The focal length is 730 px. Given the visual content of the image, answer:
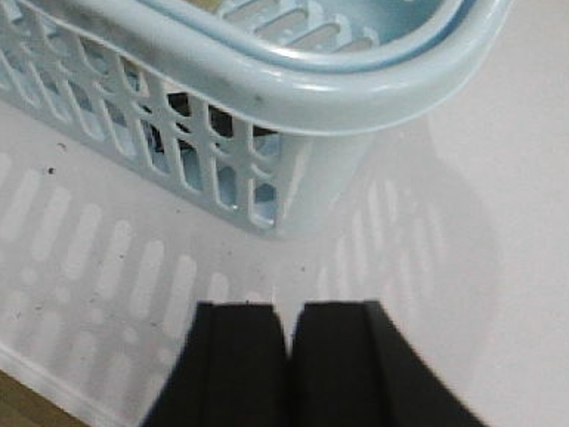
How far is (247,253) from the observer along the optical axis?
376 mm

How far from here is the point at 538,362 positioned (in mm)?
364

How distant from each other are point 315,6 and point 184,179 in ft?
0.526

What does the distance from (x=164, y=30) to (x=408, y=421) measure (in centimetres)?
14.8

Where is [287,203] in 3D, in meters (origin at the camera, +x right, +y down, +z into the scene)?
(0.001, -0.005, 0.317)

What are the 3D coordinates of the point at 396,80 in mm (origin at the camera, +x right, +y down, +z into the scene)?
(31, -37, 200)

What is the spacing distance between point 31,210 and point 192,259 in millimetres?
88

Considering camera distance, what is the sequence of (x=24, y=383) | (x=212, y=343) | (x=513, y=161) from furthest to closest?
(x=513, y=161)
(x=24, y=383)
(x=212, y=343)

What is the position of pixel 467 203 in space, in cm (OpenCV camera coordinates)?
(10.0, -0.6, 40.0)

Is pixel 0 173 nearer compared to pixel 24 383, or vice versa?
pixel 24 383

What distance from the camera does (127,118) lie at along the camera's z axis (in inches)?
12.56

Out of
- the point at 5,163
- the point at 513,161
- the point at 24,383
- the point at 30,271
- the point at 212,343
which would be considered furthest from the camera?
the point at 513,161

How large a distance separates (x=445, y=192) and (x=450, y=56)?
0.666 feet

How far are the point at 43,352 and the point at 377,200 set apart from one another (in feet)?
0.608

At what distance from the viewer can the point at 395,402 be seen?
0.281 ft

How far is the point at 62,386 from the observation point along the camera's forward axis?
341 millimetres

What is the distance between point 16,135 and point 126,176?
0.065 metres

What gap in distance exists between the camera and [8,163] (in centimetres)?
38.7

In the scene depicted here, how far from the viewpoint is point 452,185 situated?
404mm

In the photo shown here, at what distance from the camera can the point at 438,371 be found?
359mm

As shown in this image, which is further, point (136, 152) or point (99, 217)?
point (99, 217)

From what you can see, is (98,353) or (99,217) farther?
(99,217)

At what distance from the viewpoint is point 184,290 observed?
14.37 inches
